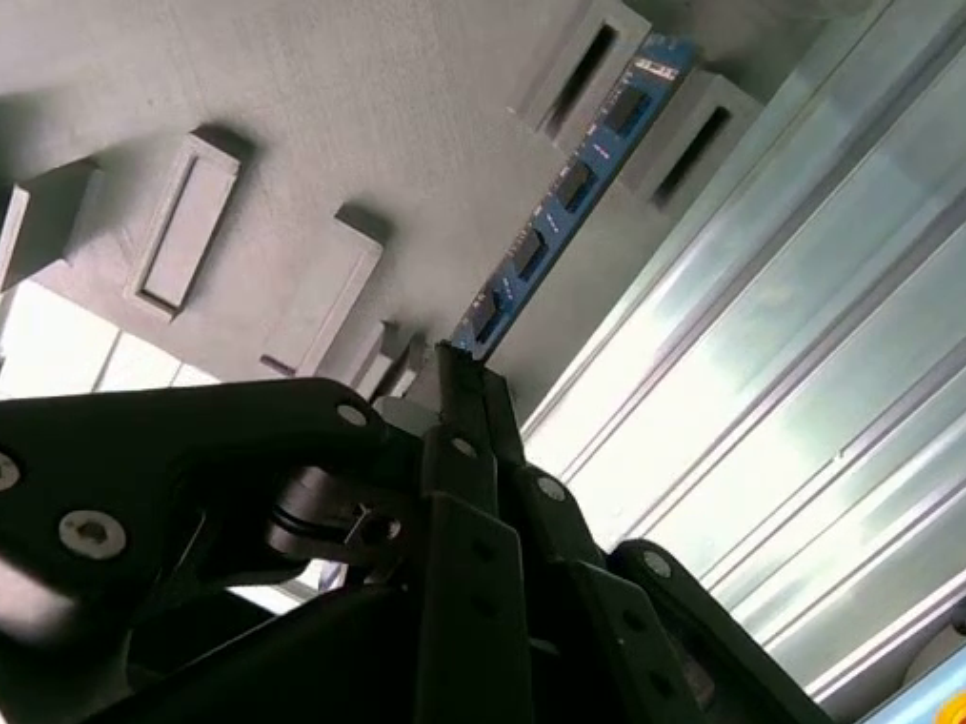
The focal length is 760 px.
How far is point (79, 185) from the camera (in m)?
0.227
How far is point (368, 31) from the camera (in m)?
0.206
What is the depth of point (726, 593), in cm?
30.1
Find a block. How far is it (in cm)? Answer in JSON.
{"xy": [204, 172], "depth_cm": 21.8}
